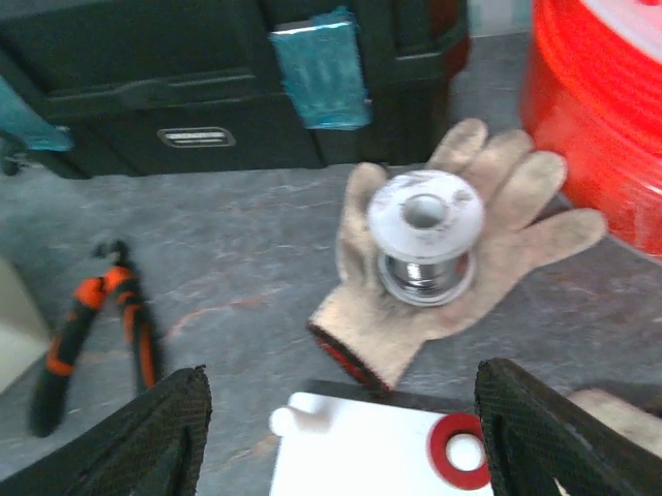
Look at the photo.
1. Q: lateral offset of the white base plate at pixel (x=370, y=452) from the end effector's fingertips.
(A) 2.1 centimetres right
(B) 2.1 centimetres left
(A)
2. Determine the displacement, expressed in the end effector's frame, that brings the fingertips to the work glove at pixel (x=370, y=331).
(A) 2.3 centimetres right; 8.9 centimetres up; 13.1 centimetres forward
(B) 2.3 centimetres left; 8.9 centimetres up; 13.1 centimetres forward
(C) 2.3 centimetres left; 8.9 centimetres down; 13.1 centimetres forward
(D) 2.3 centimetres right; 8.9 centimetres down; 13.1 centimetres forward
(D)
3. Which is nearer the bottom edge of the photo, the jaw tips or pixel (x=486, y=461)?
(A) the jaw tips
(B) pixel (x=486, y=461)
(B)
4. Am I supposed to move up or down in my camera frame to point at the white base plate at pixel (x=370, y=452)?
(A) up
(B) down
(B)
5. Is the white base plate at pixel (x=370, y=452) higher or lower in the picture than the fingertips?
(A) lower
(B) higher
(A)
